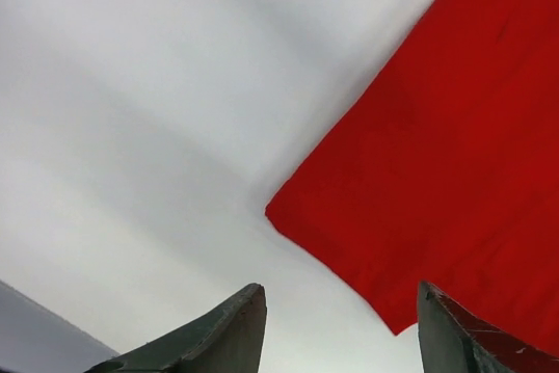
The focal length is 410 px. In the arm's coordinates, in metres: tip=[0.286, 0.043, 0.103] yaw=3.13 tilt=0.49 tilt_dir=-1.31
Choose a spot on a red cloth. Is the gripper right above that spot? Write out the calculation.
Red cloth: at (491, 172)
Spot straight below the gripper: (363, 215)
Error right in the picture ~ 0.067 m
Error up in the picture ~ 0.025 m
Picture right, in the arm's axes = (cos(yaw), sin(yaw)) = (cos(3.13), sin(3.13)) = (-1.000, 0.012)
Picture up, in the arm's axes = (-sin(yaw), cos(yaw)) = (-0.012, -1.000)
Move = error right * picture right + error up * picture up = 0.067 * (-1.000, 0.012) + 0.025 * (-0.012, -1.000) = (-0.067, -0.024) m
Goal = tip + move = (0.286, 0.043) + (-0.067, -0.024) = (0.219, 0.019) m
Distance to move = sqrt((-0.067)**2 + (-0.024)**2) = 0.071 m
Lined up (within 0.02 m)? 0.071 >= 0.02, so no
